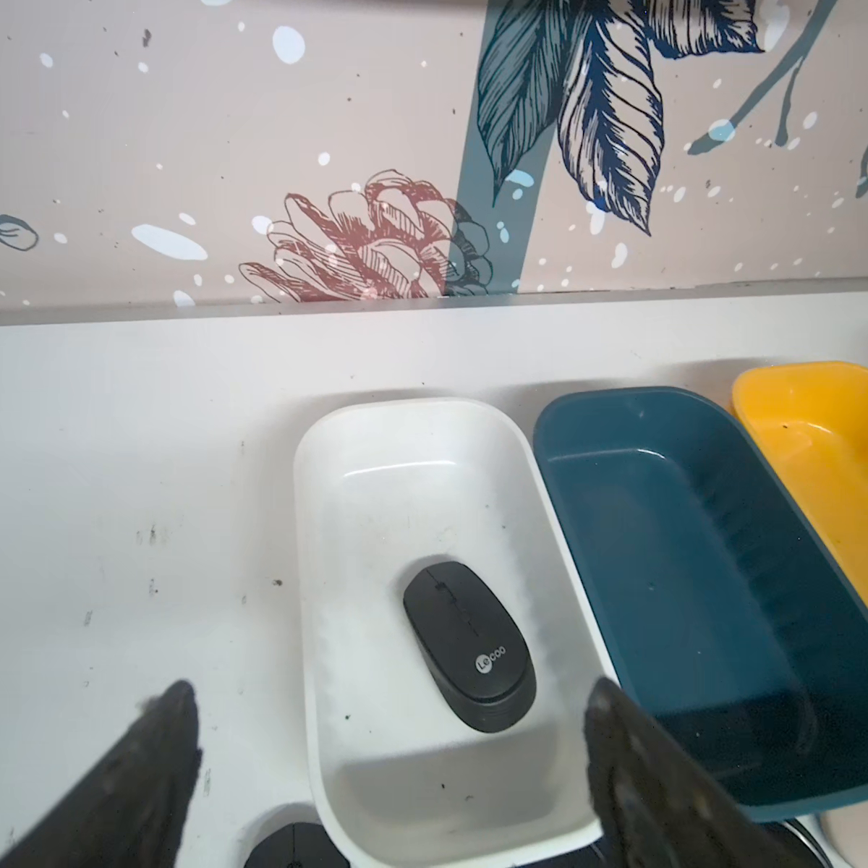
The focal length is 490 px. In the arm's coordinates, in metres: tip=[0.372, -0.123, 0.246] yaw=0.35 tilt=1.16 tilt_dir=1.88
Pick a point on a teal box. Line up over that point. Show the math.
Teal box: at (712, 572)
Spot straight below the gripper: (357, 798)
Gap right in the picture ~ 0.257 m
Gap up in the picture ~ 0.127 m
Picture right, in the arm's axes = (cos(yaw), sin(yaw)) = (cos(0.35), sin(0.35)) = (0.939, 0.343)
Picture up, in the arm's axes = (-sin(yaw), cos(yaw)) = (-0.343, 0.939)
Move = gap right * picture right + gap up * picture up = 0.257 * (0.939, 0.343) + 0.127 * (-0.343, 0.939) = (0.198, 0.207) m
Goal = tip + move = (0.372, -0.123) + (0.198, 0.207) = (0.570, 0.084) m
Distance to move = sqrt(0.198**2 + 0.207**2) = 0.286 m
Lined up to begin with (within 0.02 m)? 0.286 >= 0.02, so no
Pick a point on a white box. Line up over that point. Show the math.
White box: at (419, 482)
Spot straight below the gripper: (357, 798)
Gap right in the picture ~ 0.042 m
Gap up in the picture ~ 0.191 m
Picture right, in the arm's axes = (cos(yaw), sin(yaw)) = (cos(0.35), sin(0.35)) = (0.939, 0.343)
Picture up, in the arm's axes = (-sin(yaw), cos(yaw)) = (-0.343, 0.939)
Move = gap right * picture right + gap up * picture up = 0.042 * (0.939, 0.343) + 0.191 * (-0.343, 0.939) = (-0.026, 0.194) m
Goal = tip + move = (0.372, -0.123) + (-0.026, 0.194) = (0.346, 0.071) m
Distance to move = sqrt((-0.026)**2 + 0.194**2) = 0.196 m
Lined up to begin with (within 0.02 m)? 0.196 >= 0.02, so no
